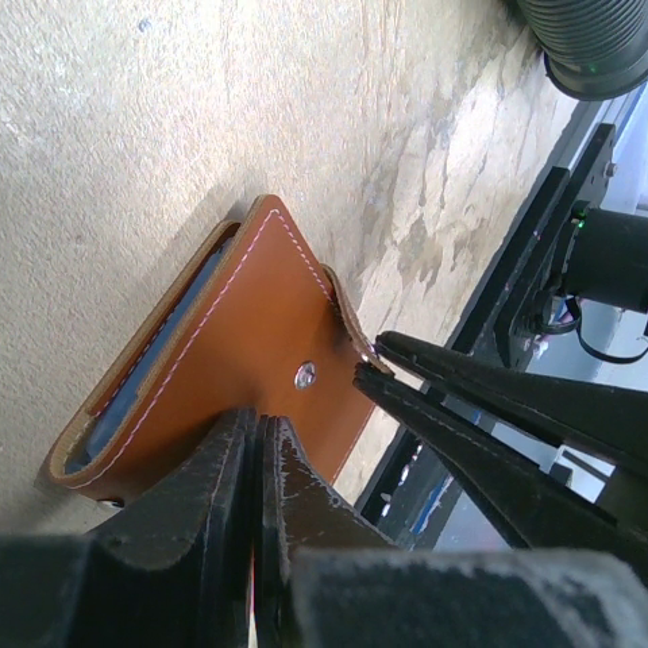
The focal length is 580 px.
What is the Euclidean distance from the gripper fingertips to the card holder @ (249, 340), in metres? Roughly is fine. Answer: 0.02 metres
